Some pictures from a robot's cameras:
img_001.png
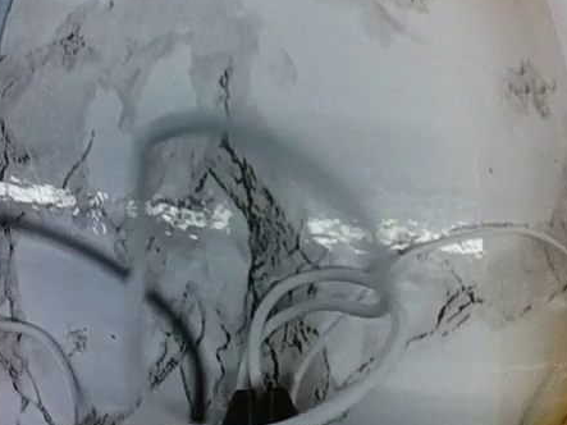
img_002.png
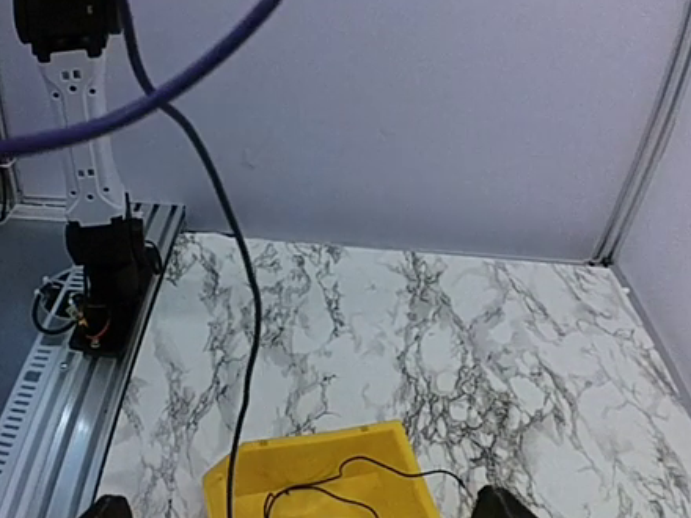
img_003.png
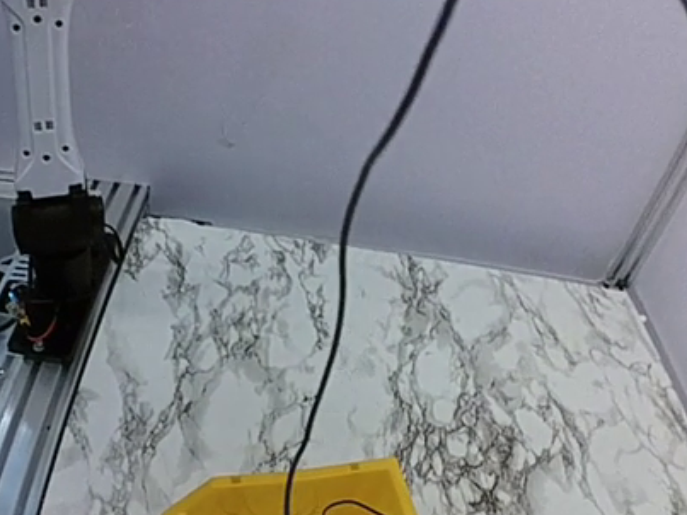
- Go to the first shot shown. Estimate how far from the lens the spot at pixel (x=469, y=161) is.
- 103 mm.
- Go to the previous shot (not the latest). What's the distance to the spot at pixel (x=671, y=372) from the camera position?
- Roughly 667 mm.
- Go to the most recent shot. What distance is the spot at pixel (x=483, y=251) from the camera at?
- Somewhere near 860 mm.
